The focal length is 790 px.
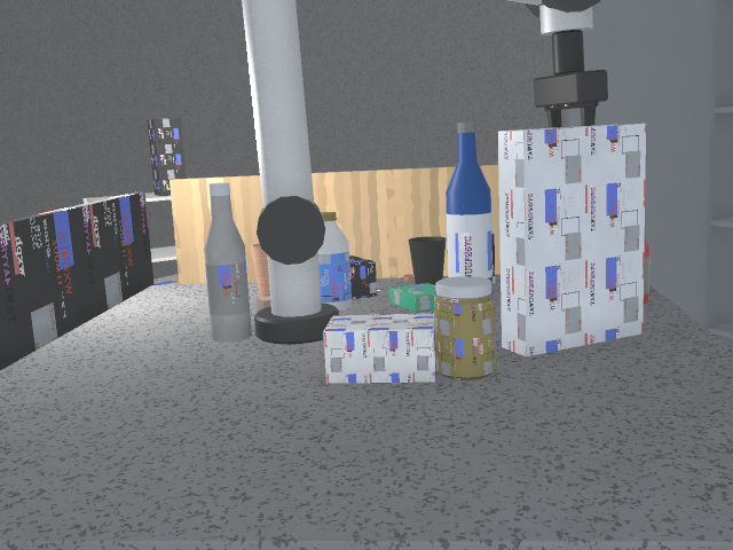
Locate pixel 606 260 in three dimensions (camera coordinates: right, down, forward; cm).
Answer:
(31.9, -1.9, 104.5)

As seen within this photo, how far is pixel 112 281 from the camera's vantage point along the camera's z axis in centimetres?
144.5

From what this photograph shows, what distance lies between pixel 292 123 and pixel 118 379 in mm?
418

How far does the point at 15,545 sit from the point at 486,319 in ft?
1.772

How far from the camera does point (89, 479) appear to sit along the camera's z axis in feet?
2.335

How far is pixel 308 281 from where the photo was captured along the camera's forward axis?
114.6 cm

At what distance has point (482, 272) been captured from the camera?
4.344ft

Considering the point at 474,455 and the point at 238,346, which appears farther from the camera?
the point at 238,346

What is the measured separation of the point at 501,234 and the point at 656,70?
1395 millimetres

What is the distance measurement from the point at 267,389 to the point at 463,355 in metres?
0.236

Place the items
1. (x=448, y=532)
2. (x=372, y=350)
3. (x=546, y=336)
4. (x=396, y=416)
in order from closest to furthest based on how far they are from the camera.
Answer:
1. (x=448, y=532)
2. (x=396, y=416)
3. (x=372, y=350)
4. (x=546, y=336)

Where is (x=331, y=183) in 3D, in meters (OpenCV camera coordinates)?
(-0.079, -0.207, 1.789)

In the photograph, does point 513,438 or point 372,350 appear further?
point 372,350

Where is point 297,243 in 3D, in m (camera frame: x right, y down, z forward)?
(-0.098, -0.045, 1.112)

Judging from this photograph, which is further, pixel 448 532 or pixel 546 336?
pixel 546 336

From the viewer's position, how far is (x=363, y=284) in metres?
1.409

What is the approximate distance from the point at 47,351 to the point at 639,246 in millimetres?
859

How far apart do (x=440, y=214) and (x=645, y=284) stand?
608 millimetres

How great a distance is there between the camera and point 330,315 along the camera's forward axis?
1151mm

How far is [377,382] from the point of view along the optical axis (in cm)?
93.8

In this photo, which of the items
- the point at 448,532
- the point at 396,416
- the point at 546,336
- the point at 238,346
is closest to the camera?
the point at 448,532

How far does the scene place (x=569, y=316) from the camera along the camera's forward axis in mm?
1033

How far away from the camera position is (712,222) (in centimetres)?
226.8
